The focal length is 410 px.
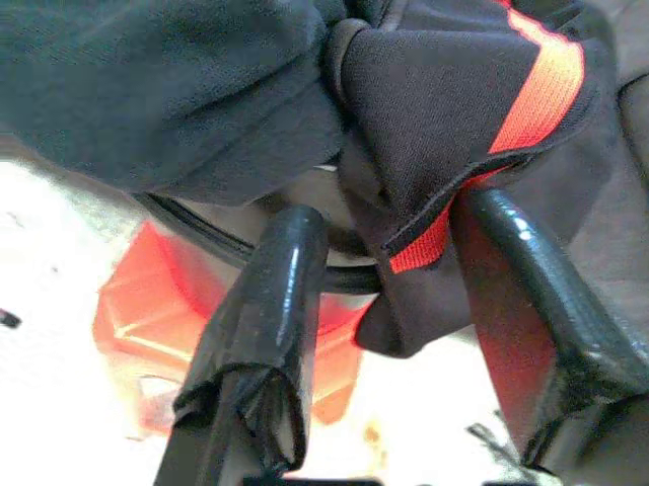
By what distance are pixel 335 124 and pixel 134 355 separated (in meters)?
0.362

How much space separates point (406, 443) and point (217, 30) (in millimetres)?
849

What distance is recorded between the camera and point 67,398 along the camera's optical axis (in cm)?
69.3

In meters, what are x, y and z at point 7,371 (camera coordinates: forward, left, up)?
(0.695, 0.540, -0.220)

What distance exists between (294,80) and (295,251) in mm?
55

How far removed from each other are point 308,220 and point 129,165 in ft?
0.165

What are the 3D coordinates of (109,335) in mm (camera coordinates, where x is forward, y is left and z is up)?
(388, 205, -89)

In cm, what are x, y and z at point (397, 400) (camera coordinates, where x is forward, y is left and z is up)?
(83.6, -14.9, -32.5)

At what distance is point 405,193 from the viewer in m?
0.098

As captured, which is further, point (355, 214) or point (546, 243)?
point (355, 214)

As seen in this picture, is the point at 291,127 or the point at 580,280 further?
the point at 291,127

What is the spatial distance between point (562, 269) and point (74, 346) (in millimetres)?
853

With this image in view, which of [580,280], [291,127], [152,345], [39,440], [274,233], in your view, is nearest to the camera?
[580,280]

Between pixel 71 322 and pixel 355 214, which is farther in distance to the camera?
pixel 71 322

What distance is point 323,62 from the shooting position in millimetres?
108

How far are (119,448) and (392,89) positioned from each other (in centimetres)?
77.5

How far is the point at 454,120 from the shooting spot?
0.092 metres

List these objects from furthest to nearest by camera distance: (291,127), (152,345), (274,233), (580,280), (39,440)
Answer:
(39,440), (152,345), (291,127), (274,233), (580,280)

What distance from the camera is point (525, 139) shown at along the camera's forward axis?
0.302 feet

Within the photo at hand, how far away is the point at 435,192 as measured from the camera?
0.312ft

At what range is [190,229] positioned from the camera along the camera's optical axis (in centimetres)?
22.6

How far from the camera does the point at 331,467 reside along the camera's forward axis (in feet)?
2.420

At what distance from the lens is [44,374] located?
2.311 ft
